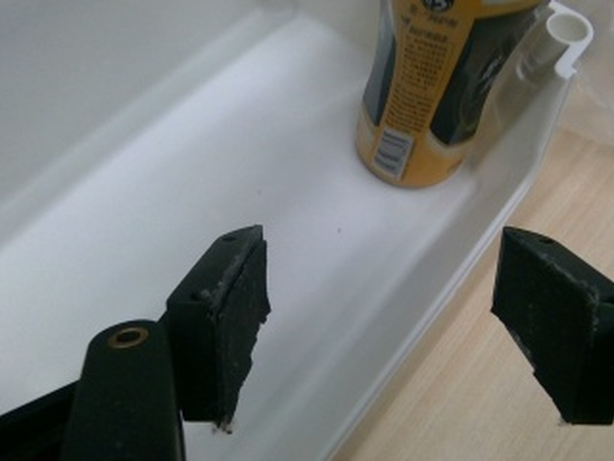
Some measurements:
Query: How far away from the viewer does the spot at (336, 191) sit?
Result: As far as I can tell, the spot at (336, 191) is 8.8 inches from the camera.
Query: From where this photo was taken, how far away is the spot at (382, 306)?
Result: The distance between the lens and the spot at (382, 306) is 7.8 inches.
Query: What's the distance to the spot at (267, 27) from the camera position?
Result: The depth of the spot at (267, 27) is 10.6 inches.
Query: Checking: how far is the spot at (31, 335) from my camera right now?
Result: The distance from the camera to the spot at (31, 335) is 8.0 inches.
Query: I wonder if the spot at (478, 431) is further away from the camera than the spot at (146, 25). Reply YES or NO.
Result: NO.
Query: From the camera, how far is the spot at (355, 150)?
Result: From the viewpoint of this photo, the spot at (355, 150) is 9.1 inches away.
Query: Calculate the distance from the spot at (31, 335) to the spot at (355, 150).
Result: The Euclidean distance from the spot at (31, 335) to the spot at (355, 150) measures 7.1 inches.
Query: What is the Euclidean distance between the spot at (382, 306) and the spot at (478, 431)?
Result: From the spot at (382, 306) to the spot at (478, 431) it is 2.7 inches.
